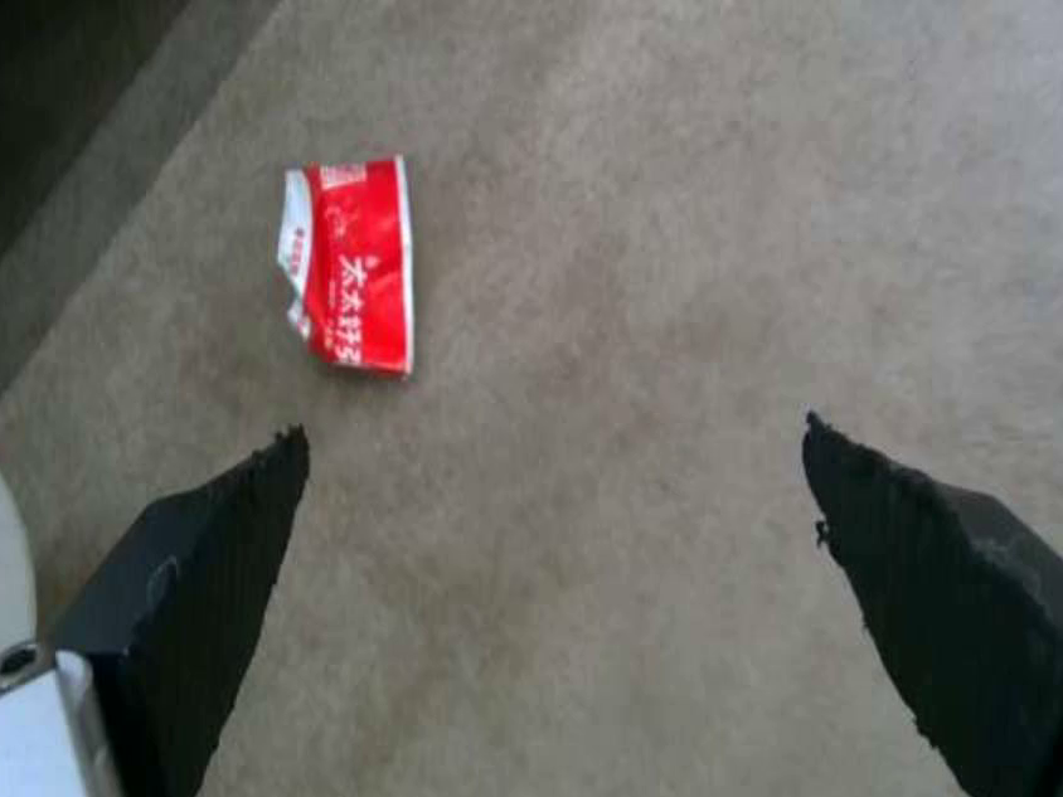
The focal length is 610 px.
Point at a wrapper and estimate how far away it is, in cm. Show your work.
Location: (348, 266)
Edge pixels: (281, 268), (412, 265)
Span in pixels = √((412 - 281)² + (268 - 265)²) = 131 px
Real span ≈ 9.9 cm
Distance from the camera = focal length · real span / span in pixels = 610 · 9.9 / 131 = 46.1 cm
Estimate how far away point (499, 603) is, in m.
0.407
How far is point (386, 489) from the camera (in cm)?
45.3
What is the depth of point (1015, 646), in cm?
7.8
